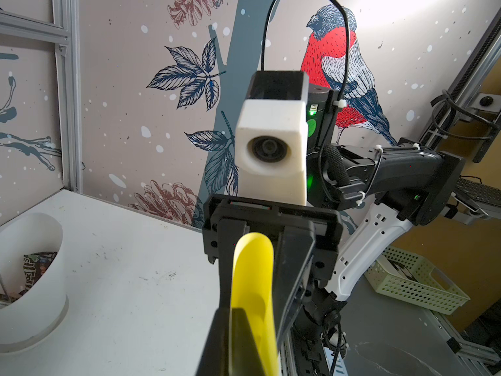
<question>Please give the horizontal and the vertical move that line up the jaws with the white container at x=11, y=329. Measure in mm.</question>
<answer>Translate 325 mm left and 225 mm down.</answer>
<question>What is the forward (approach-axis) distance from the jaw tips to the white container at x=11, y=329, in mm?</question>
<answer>Still 141 mm.</answer>
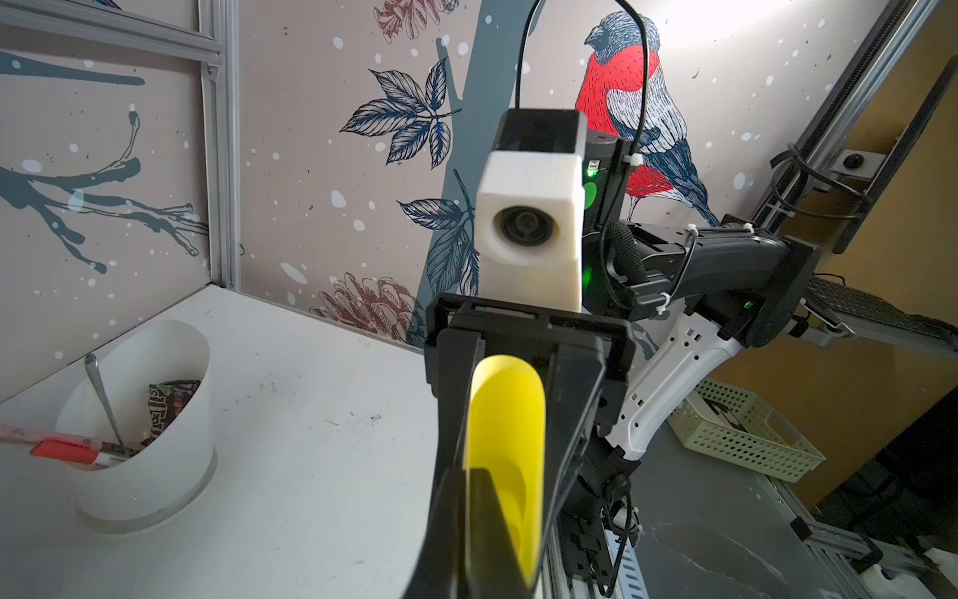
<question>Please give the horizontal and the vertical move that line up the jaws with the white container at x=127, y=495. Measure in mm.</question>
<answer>Translate 328 mm left and 218 mm down.</answer>
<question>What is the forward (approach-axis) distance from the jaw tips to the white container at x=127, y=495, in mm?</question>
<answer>Still 141 mm.</answer>
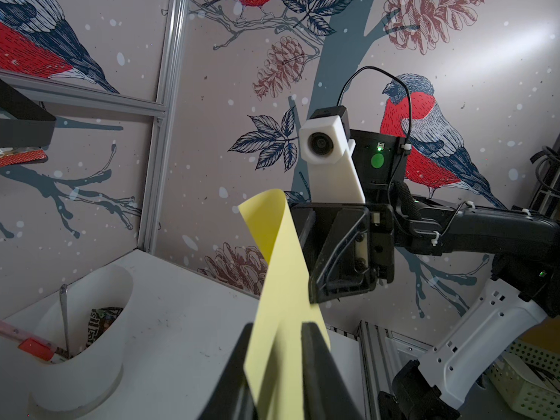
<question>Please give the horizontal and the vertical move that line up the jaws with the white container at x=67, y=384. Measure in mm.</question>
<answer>Translate 292 mm left and 286 mm down.</answer>
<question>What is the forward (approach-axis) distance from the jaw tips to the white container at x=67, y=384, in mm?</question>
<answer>Still 130 mm.</answer>
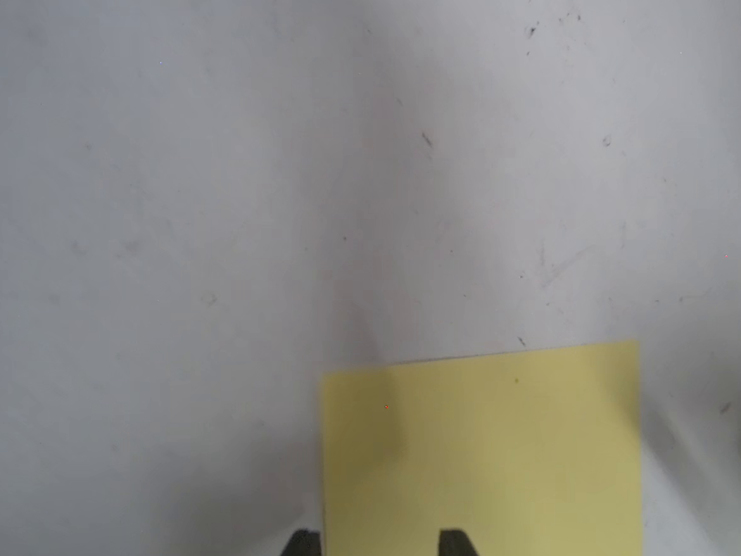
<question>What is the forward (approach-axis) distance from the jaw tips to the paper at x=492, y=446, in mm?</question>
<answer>Still 34 mm.</answer>
